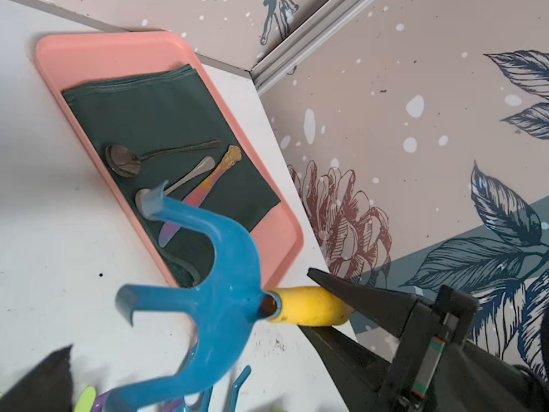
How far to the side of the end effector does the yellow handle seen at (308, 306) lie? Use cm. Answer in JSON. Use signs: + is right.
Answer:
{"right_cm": 3.3}
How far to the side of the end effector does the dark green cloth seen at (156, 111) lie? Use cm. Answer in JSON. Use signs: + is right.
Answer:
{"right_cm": -13.0}
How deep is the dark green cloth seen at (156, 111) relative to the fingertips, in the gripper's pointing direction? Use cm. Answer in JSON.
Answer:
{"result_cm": 40.0}
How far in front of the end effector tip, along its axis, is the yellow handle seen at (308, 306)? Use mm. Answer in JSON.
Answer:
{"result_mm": 103}
